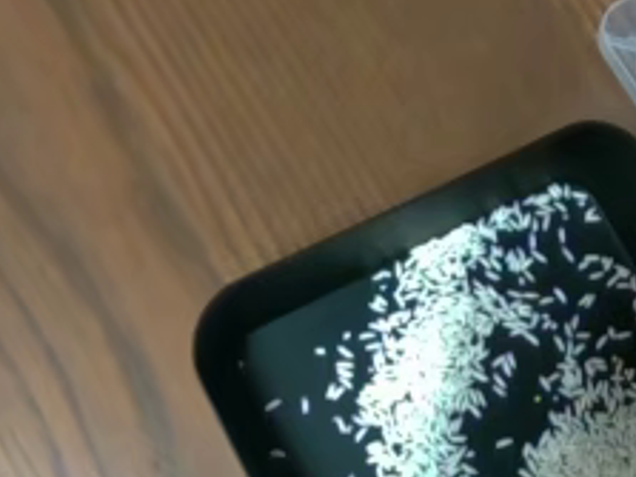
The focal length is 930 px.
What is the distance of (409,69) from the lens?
1.278ft

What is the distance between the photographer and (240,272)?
0.358 m

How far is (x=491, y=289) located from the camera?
36.1 centimetres

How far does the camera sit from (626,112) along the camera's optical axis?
1.280 ft

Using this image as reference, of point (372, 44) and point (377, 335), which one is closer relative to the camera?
point (377, 335)

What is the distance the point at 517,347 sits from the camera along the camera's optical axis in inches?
13.95

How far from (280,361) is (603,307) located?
129mm

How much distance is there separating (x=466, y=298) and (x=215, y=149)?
0.115 metres

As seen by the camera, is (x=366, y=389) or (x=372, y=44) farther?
(x=372, y=44)

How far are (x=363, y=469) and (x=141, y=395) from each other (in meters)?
0.085

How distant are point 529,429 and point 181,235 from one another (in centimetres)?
15.2

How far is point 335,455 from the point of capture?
1.110ft

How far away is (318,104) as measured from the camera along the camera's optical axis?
382 mm

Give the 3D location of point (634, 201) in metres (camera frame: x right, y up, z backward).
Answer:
(0.126, 0.015, -0.358)

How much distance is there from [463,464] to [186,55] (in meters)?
0.196

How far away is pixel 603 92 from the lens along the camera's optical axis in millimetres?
392

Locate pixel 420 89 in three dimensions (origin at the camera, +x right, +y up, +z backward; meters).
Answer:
(0.044, 0.062, -0.386)

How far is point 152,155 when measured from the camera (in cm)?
37.1

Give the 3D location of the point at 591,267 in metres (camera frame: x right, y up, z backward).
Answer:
(0.111, -0.012, -0.366)

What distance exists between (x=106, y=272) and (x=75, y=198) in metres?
0.032
